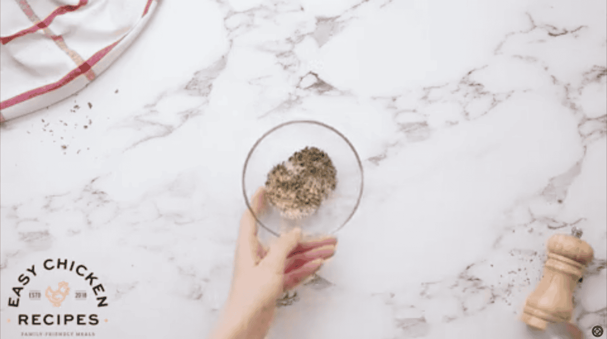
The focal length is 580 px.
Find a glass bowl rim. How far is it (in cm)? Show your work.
Pixel: (294, 122)
Opposite edges: (242, 175), (361, 164)
Apparent span = √((361 - 242)² + (175 - 164)²) = 120 px
Real span ≈ 13.5 cm
Distance from the camera = focal length · real span / apparent span = 580 · 13.5 / 120 = 65.2 cm
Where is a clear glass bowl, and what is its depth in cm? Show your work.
Pixel: (282, 152)
Opposite edges: (257, 141), (355, 210)
Apparent span = √((355 - 257)² + (210 - 141)²) = 120 px
Real span ≈ 13.7 cm
Distance from the camera = focal length · real span / apparent span = 580 · 13.7 / 120 = 66.2 cm
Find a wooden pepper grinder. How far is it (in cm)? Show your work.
Pixel: (557, 281)
Opposite edges: (537, 329), (579, 230)
Apparent span = √((579 - 537)² + (329 - 230)²) = 108 px
Real span ≈ 12.3 cm
Distance from the camera = focal length · real span / apparent span = 580 · 12.3 / 108 = 66.1 cm
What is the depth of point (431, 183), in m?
0.70
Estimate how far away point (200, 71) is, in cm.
70.3
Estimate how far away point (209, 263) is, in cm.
70.9
